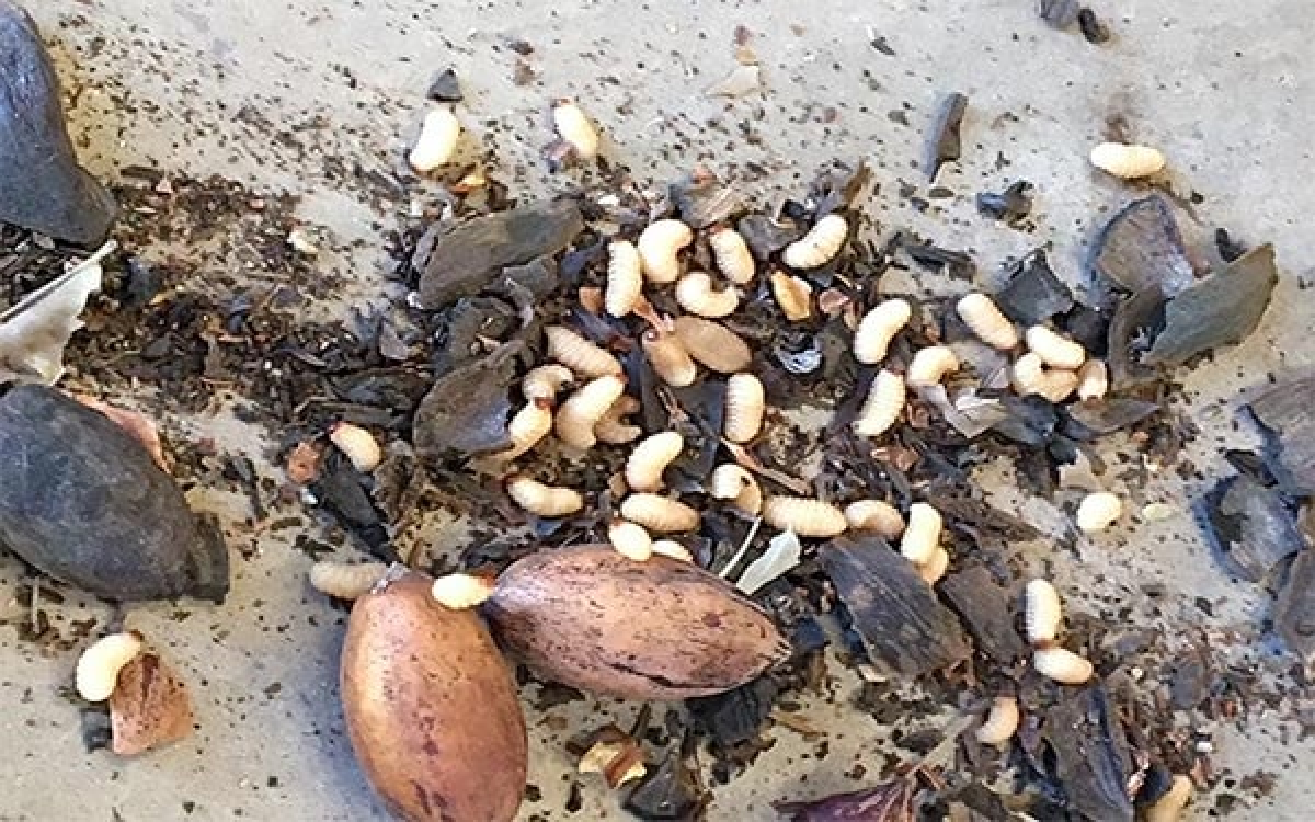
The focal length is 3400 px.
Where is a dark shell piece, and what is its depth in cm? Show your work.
Pixel: (893, 608)
Endpoints: (833, 540), (947, 665)
Size in pixels = sqrt((947 - 833)^2 + (665 - 540)^2) = 169 px
Actual size ≈ 2.2 cm
Distance from the camera = focal length * actual size / size in pixels = 3400 * 2.2 / 169 = 44.3 cm
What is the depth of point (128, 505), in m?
0.416
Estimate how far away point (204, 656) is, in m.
0.425
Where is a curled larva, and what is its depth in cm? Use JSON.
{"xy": [658, 514], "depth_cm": 43.1}
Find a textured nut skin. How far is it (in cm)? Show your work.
Pixel: (630, 625)
Endpoints: (485, 603), (787, 652)
Size in pixels = sqrt((787 - 485)^2 + (652 - 603)^2) = 306 px
Actual size ≈ 3.8 cm
Distance from the camera = focal length * actual size / size in pixels = 3400 * 3.8 / 306 = 42.2 cm
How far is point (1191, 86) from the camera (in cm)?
47.2
